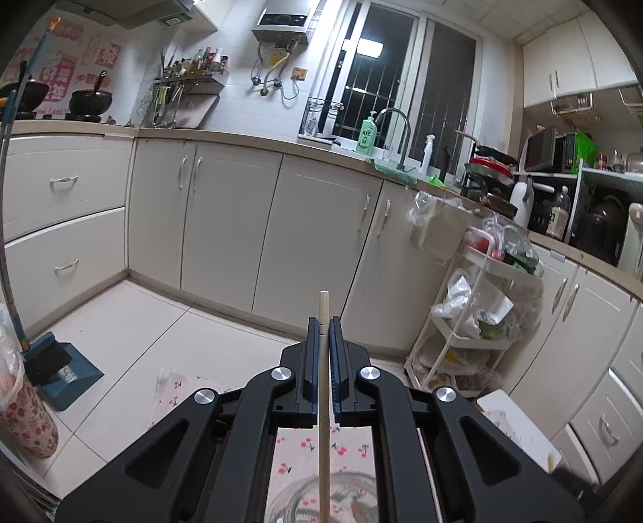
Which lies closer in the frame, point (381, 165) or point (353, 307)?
point (381, 165)

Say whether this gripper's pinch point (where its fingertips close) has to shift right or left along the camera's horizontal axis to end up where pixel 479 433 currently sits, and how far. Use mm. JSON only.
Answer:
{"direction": "right", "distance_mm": 48}

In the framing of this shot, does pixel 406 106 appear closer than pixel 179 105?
No

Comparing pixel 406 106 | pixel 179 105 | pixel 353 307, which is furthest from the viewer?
pixel 406 106

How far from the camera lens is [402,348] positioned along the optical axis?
1.064 m

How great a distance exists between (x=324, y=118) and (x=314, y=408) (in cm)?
164.1

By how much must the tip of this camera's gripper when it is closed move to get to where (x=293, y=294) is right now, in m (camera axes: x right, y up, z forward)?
(-0.110, -0.105, 0.922)

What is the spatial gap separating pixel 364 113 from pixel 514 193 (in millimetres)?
1059

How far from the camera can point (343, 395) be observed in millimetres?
74

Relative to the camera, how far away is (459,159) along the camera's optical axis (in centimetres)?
139.4

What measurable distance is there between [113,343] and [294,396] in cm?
106.3

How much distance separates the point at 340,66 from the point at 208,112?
0.936m

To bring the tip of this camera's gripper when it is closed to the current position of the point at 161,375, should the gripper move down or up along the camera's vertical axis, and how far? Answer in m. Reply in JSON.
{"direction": "down", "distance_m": 0.123}

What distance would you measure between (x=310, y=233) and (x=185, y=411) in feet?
3.004

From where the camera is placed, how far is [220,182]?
3.036 ft

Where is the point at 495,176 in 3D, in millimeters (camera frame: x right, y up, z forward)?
(919, 443, 996)

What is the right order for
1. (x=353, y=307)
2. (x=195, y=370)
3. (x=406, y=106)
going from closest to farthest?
(x=195, y=370), (x=353, y=307), (x=406, y=106)

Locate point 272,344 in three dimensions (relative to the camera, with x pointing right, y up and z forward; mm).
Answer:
(-209, -367, 1046)

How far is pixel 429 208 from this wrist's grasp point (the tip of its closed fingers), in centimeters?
79.1

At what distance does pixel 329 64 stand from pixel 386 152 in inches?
28.44

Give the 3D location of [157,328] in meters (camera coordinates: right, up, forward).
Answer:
(-0.708, -0.291, 0.890)

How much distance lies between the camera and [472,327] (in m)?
0.731

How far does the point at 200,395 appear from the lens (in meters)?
0.066

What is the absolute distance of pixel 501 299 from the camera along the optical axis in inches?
26.81

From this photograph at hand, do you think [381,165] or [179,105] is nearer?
[381,165]

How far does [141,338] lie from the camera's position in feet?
2.608

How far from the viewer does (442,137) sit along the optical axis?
1419 mm
